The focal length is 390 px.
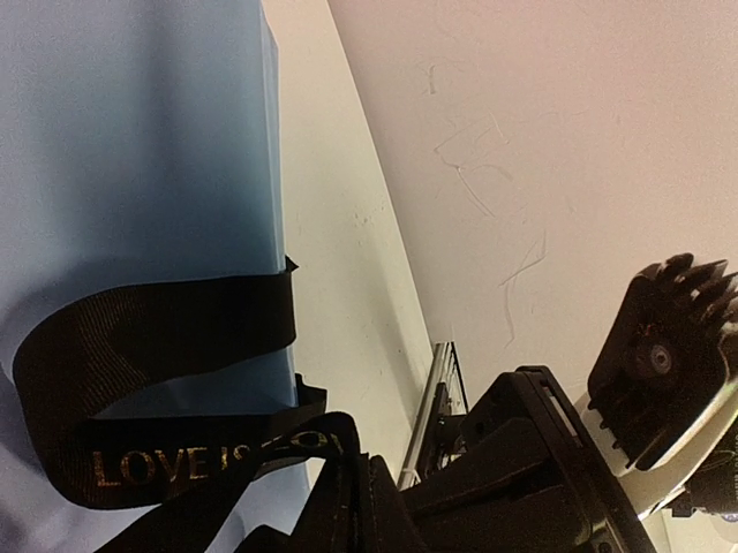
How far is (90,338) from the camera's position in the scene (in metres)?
0.075

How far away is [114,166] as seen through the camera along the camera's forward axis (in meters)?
0.090

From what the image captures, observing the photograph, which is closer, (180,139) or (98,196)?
(98,196)

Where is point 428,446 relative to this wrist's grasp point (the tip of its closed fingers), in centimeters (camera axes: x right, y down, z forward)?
(9.5, 19.1, 40.2)

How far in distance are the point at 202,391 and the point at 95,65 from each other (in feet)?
0.340

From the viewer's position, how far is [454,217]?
23.96 inches

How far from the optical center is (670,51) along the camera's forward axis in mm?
401

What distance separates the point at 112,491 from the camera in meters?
0.073

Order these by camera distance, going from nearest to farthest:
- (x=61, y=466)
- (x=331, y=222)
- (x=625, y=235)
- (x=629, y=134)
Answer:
(x=61, y=466)
(x=331, y=222)
(x=629, y=134)
(x=625, y=235)

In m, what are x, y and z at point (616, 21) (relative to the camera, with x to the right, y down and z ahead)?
(0.384, -0.370, 0.417)

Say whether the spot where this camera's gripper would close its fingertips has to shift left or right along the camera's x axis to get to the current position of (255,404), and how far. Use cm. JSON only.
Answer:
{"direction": "left", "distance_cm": 3.8}

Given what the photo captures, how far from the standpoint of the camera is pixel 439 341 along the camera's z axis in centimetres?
70.2

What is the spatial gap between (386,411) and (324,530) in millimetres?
394

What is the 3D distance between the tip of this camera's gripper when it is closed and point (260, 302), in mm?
66

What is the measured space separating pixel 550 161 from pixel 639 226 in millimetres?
185

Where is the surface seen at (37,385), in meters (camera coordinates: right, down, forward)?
(-0.070, 0.025, 0.063)

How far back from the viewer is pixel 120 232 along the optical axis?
94 mm

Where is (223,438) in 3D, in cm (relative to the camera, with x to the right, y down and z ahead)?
(-4.2, 5.2, 10.9)

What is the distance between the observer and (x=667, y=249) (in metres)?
0.510

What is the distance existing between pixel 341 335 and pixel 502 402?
0.793 feet

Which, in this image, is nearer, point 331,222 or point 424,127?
point 331,222

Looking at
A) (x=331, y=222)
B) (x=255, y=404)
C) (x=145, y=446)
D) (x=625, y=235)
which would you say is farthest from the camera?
(x=625, y=235)

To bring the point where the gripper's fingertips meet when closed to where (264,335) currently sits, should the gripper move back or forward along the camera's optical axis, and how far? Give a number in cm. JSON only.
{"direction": "forward", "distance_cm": 4.0}

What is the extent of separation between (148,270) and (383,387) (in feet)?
1.228

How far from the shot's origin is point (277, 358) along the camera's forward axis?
0.463ft

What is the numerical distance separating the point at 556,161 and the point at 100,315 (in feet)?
1.984

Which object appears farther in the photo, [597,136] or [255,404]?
[597,136]
